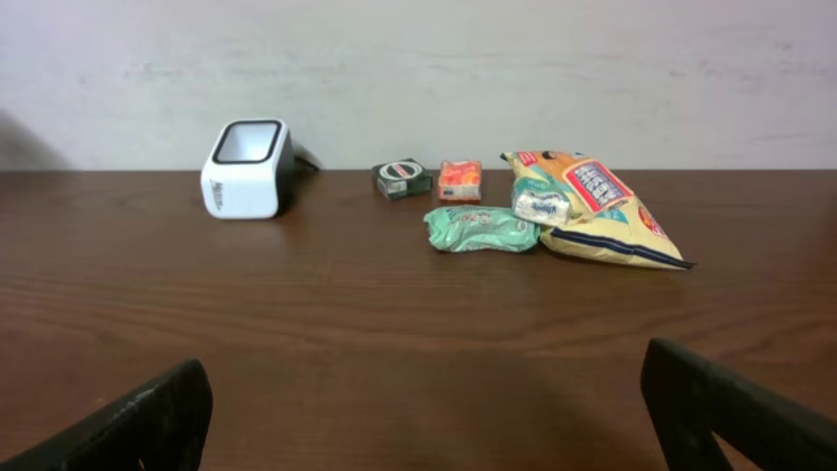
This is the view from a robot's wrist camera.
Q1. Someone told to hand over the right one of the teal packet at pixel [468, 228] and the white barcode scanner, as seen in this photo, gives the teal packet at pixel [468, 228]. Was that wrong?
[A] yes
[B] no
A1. B

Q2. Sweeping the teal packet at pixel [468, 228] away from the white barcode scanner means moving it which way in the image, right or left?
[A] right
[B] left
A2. A

